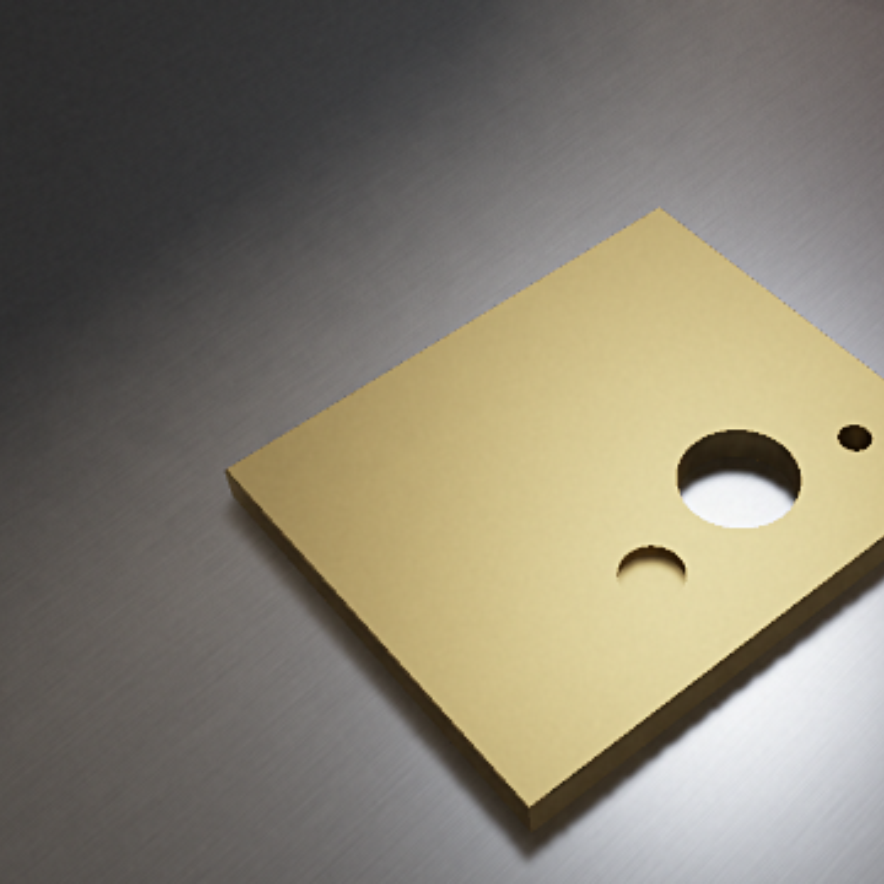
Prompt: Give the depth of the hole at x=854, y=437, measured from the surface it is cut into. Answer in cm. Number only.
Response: 0.9

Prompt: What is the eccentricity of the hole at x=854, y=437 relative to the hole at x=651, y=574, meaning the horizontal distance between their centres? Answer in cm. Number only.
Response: 6.3

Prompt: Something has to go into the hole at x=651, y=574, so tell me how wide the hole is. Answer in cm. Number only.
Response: 1.6

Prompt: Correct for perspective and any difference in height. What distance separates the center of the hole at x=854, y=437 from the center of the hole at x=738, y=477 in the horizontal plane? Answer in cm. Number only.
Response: 3.1

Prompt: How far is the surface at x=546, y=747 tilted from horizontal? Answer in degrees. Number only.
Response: 0

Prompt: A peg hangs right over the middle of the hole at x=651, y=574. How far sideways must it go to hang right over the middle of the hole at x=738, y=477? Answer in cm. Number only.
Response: 3.4

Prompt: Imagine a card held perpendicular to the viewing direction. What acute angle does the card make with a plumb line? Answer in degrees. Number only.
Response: 50

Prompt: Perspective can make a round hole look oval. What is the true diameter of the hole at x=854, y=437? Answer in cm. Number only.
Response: 0.8

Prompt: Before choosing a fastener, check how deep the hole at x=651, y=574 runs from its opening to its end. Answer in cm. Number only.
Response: 0.4

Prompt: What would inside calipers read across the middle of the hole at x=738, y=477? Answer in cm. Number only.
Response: 3.0

